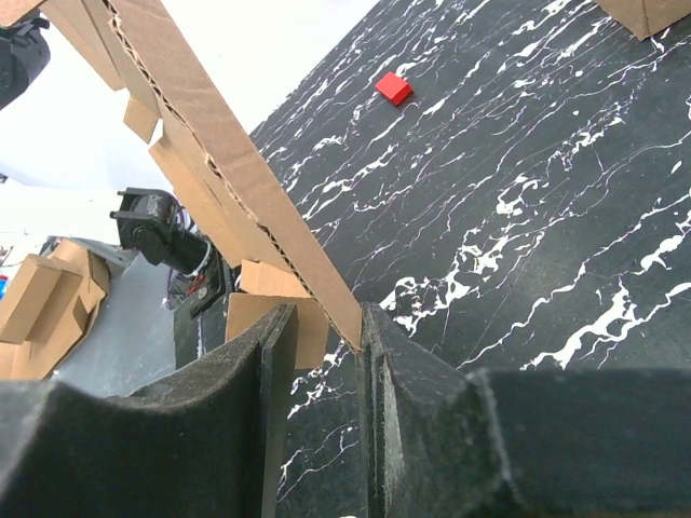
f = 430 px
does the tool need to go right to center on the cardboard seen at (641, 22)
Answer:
Yes.
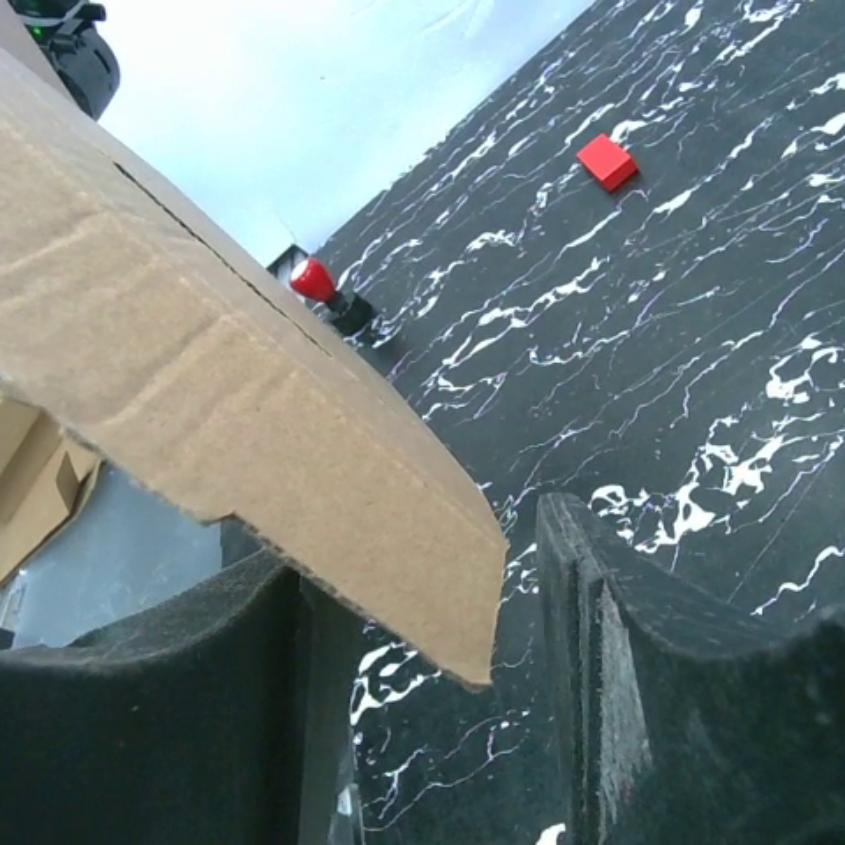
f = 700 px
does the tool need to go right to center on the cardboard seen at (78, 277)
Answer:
No.
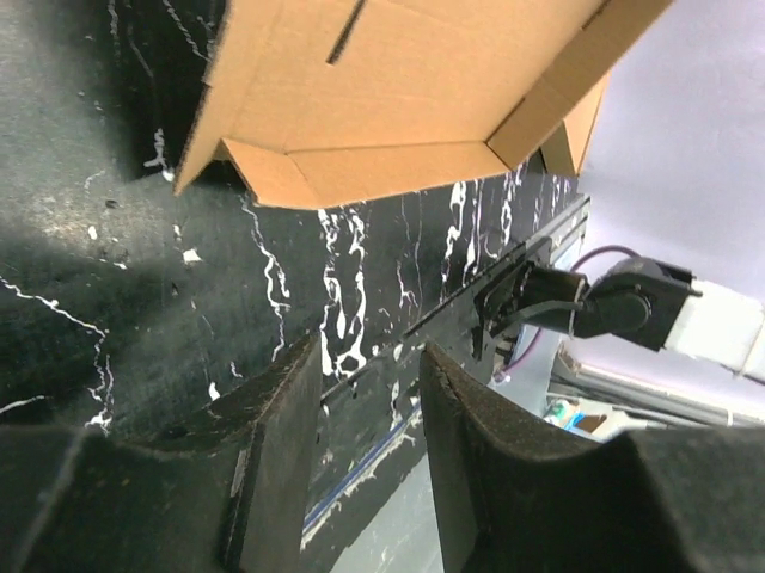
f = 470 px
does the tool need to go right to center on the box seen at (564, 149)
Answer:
Yes.
